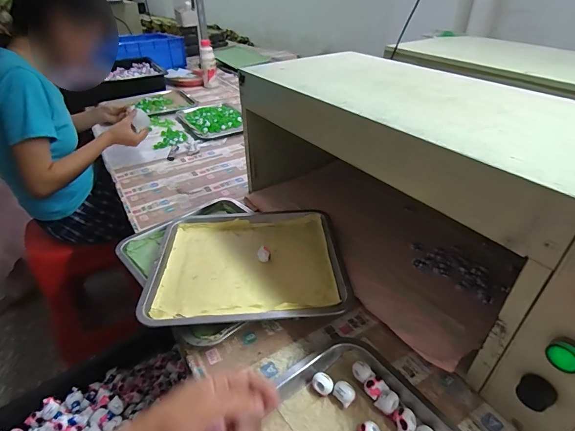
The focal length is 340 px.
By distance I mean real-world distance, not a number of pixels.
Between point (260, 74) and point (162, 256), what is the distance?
0.364 metres

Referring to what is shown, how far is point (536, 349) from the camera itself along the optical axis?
0.341 metres

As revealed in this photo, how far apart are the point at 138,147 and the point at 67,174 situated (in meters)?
0.198

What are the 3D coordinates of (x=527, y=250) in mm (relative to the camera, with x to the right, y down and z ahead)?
(221, 33, 316)

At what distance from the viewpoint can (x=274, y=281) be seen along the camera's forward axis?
0.550m

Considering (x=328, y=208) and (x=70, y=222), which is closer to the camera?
(x=328, y=208)

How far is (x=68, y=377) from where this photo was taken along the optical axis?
0.616m

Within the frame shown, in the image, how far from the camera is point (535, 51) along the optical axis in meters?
0.746

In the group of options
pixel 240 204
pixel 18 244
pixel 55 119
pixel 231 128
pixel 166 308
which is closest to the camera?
pixel 166 308

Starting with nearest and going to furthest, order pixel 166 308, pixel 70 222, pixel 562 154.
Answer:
pixel 562 154 → pixel 166 308 → pixel 70 222

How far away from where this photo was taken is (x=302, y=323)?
1.651ft

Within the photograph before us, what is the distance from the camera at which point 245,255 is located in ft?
1.968

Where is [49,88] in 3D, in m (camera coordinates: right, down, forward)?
(-0.582, -0.312, 0.839)

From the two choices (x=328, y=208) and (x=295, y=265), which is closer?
(x=295, y=265)

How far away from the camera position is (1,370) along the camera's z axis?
1191 mm

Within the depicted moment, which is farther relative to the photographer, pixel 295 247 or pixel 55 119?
pixel 55 119

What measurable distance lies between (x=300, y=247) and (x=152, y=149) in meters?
0.628

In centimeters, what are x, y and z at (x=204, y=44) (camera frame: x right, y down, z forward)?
(-36.5, -74.9, 150.2)

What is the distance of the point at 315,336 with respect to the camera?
0.485 m

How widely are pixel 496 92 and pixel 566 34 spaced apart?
5.465 feet

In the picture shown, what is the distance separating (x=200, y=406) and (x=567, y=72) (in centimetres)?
77.9

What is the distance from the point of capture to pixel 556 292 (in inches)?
12.12

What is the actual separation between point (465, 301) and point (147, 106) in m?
1.297
